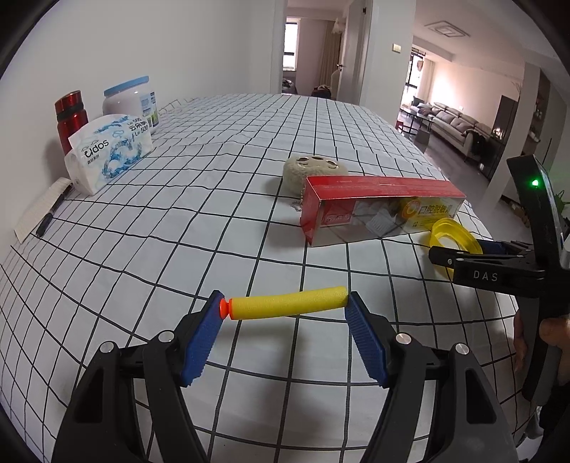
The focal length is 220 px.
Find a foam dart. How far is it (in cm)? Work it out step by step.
Pixel: (286, 303)
Opposite edges: (287, 293), (289, 316)
Size in the image = √((289 − 287)² + (316 − 293)²) = 23 px
True size ≈ 1.2 cm
Distance from the camera = focal length × true size ÷ size in the image = 220 × 1.2 ÷ 23 = 11.5 cm
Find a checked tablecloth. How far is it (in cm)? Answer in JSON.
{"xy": [177, 221], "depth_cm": 21.3}
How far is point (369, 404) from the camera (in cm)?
10.4
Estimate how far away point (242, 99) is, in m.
0.72
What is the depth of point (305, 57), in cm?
418.4
